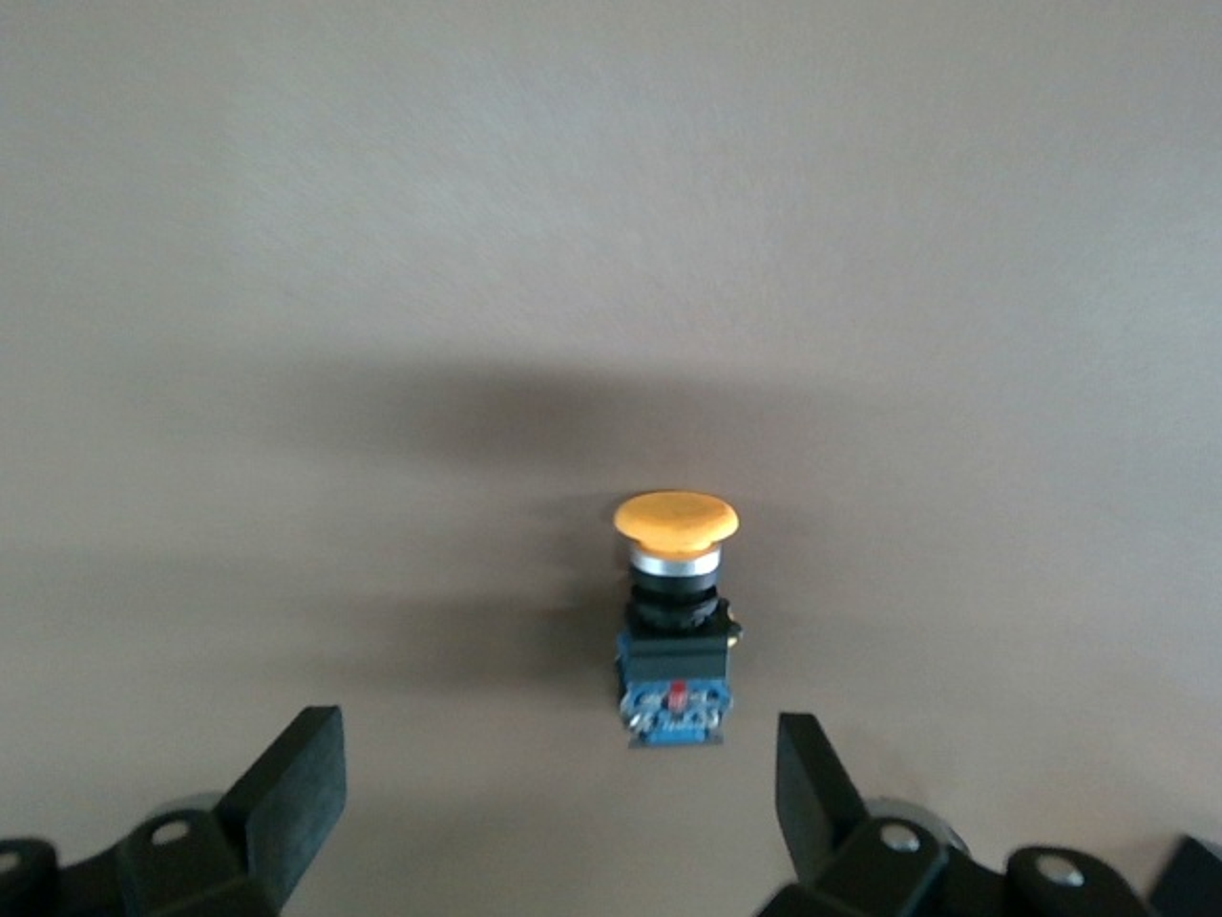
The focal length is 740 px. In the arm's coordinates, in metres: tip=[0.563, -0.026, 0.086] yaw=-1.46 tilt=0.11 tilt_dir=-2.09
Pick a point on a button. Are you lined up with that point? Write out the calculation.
Button: pixel (674, 619)
Where the gripper would land: (557, 585)
Error right in the picture ≈ 0.036 m
Error up in the picture ≈ -0.003 m
Picture right, in the arm's axes = (cos(yaw), sin(yaw)) = (cos(-1.46), sin(-1.46)) = (0.111, -0.994)
Picture up, in the arm's axes = (-sin(yaw), cos(yaw)) = (0.994, 0.111)
Move = error right * picture right + error up * picture up = 0.036 * (0.111, -0.994) + (-0.003) * (0.994, 0.111) = (0.001, -0.036) m
Goal = tip + move = (0.563, -0.026) + (0.001, -0.036) = (0.564, -0.062) m
Distance to move = sqrt(0.001^2 + (-0.036)^2) = 0.036 m
Lined up (within 0.02 m)? 0.036 >= 0.02, so no
